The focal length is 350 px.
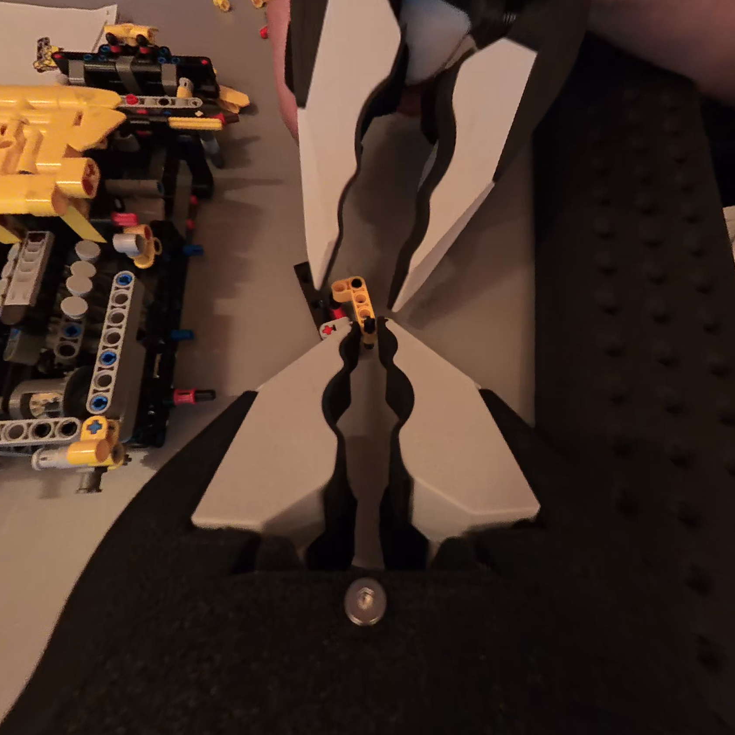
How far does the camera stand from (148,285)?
6.08 inches

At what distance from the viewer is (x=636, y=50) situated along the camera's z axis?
0.22m

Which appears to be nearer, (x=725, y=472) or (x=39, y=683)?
(x=39, y=683)

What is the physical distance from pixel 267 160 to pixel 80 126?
10.1cm

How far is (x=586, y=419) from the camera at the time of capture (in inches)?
5.72

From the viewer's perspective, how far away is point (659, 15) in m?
0.20

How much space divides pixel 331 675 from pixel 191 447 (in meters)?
0.05

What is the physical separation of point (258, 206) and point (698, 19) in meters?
0.28

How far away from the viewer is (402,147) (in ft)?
0.71

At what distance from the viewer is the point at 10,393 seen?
14.5cm

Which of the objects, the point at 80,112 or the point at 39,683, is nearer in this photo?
the point at 39,683

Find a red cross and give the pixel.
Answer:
(330, 329)

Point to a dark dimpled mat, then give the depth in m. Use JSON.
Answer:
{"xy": [635, 345], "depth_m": 0.155}

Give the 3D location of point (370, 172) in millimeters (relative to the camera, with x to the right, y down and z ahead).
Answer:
(2, -119, 209)

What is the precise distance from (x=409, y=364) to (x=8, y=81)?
32.2 centimetres

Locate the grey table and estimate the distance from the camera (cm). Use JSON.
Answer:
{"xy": [245, 208], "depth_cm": 19.8}

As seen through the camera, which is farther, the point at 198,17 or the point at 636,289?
the point at 198,17

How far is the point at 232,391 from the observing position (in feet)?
0.54

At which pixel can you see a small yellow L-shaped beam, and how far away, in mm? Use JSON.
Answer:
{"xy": [355, 299], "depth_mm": 156}

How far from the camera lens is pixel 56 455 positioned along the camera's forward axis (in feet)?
0.39

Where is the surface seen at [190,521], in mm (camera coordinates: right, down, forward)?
(-32, 28, 65)

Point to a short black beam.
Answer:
(311, 288)
